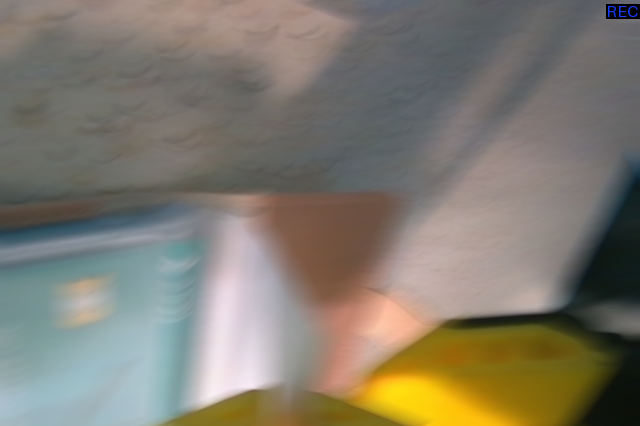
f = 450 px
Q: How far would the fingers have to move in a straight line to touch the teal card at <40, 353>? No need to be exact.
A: The gap is 5 centimeters.
